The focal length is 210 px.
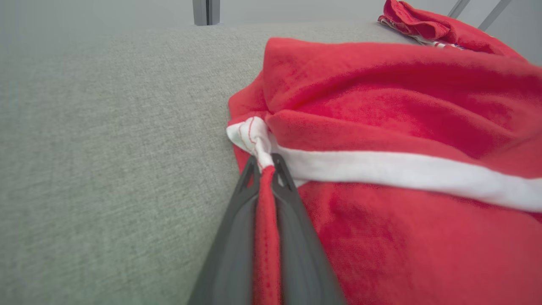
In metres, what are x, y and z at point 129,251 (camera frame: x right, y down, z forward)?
(-0.055, 0.041, 0.079)

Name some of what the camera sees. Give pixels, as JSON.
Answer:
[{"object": "garment", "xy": [381, 105]}]

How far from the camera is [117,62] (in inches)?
6.10

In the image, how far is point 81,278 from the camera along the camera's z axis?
71 millimetres

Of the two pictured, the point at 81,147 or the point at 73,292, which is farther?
the point at 81,147

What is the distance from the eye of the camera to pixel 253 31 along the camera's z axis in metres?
0.227

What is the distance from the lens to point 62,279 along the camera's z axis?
7.0 cm

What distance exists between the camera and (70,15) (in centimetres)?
36.3

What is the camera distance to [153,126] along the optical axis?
0.118 meters

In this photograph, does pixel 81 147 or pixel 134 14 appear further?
pixel 134 14

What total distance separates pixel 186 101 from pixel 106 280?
3.93 inches

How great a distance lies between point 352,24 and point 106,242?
1.219 ft

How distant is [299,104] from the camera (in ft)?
0.323

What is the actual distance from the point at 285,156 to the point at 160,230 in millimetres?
62

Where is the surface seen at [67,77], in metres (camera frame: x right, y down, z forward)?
(-0.141, -0.049, 0.137)

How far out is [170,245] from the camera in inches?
3.24

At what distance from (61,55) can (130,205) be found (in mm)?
157

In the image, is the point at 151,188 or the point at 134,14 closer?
the point at 151,188
